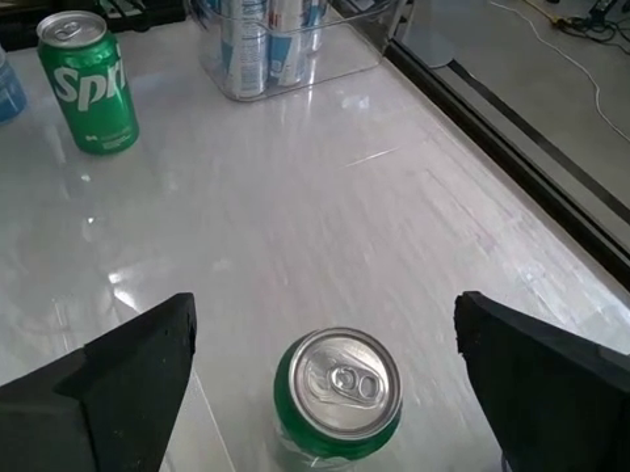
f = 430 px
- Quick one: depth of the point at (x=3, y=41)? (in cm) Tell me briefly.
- 49.2 cm from the camera.
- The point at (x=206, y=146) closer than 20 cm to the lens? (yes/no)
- No.
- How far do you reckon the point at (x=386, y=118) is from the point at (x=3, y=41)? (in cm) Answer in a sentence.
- I get 47.7 cm.
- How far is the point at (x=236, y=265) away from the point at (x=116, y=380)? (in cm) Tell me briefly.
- Around 31.2 cm.
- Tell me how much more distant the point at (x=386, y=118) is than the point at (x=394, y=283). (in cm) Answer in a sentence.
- The point at (x=386, y=118) is farther by 13.5 cm.
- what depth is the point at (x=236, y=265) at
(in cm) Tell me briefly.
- 37.4 cm.
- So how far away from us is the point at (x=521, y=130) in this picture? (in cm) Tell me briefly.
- Looks like 203.8 cm.
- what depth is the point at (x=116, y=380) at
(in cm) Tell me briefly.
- About 6.5 cm.
